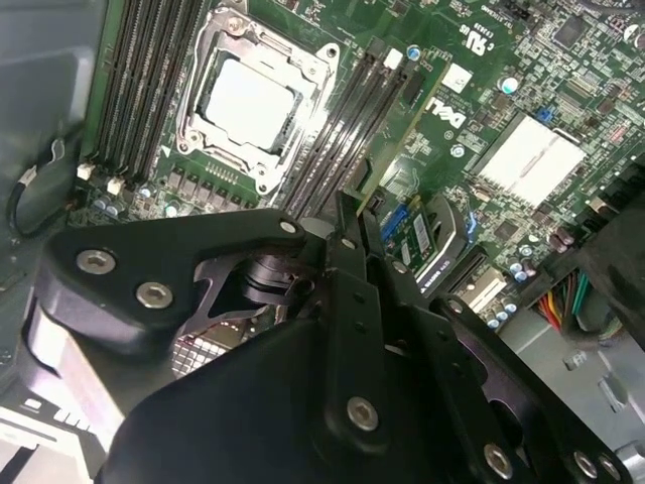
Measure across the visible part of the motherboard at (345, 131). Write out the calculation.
Real size: about 32.3 cm
Endpoints: (92, 90), (619, 177)
Apparent size = sqrt((619 - 92)^2 + (177 - 90)^2) = 534 px
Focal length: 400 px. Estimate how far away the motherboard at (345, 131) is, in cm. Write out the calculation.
Distance from the camera = focal length * real size / apparent size = 400 * 32.3 / 534 = 24.2 cm
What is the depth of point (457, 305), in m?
0.123
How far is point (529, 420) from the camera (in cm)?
9.1
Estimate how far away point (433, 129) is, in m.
0.234
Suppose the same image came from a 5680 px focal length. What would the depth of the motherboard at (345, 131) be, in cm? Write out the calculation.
Distance from the camera = focal length * real size / apparent size = 5680 * 32.3 / 534 = 343.6 cm
